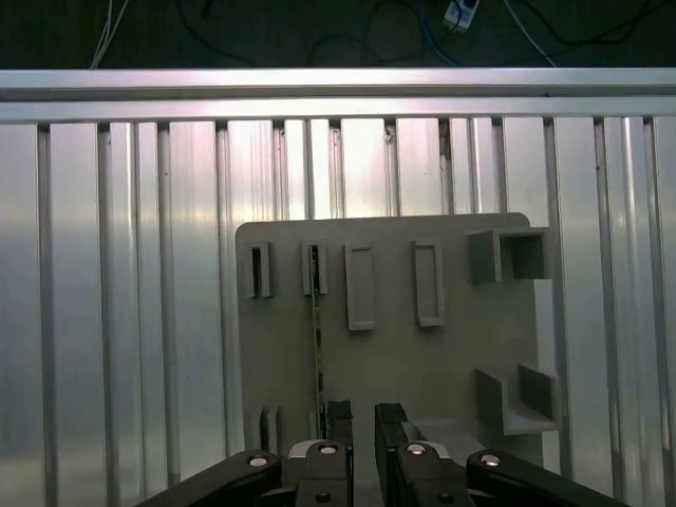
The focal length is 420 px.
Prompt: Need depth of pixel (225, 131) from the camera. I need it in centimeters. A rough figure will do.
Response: 30 centimeters from the camera.

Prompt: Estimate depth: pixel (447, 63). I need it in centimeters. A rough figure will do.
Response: Estimated at 115 centimeters.

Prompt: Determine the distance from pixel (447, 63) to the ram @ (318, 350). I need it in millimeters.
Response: I'd say 1104 millimeters.

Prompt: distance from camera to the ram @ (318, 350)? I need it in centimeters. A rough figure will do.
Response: It's roughly 28 centimeters from the lens.

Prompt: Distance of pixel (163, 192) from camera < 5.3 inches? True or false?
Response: False.

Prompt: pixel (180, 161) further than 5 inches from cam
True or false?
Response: True.

